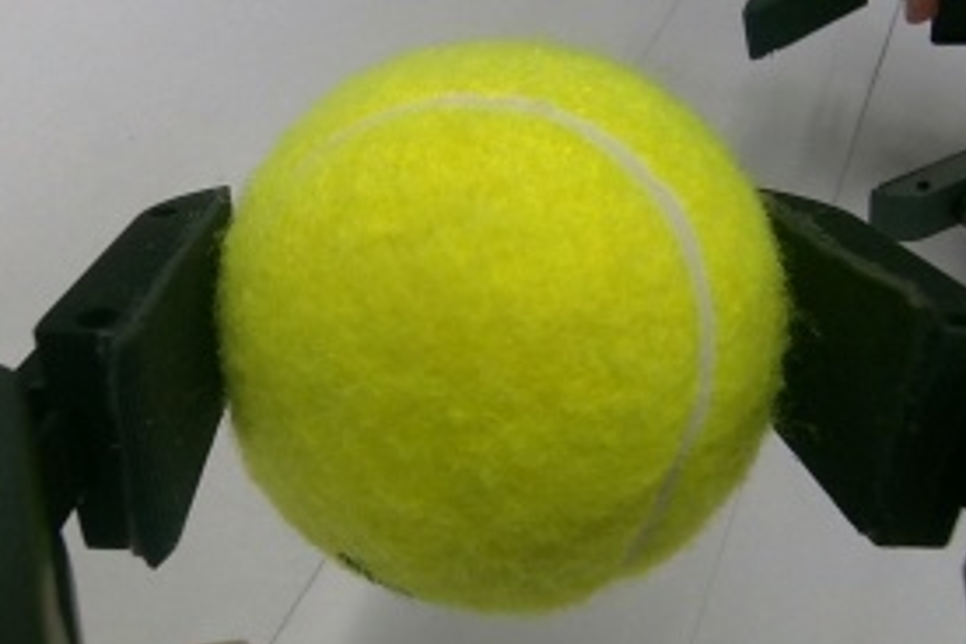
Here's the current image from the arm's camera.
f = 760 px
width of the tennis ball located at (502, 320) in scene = 6.5 cm
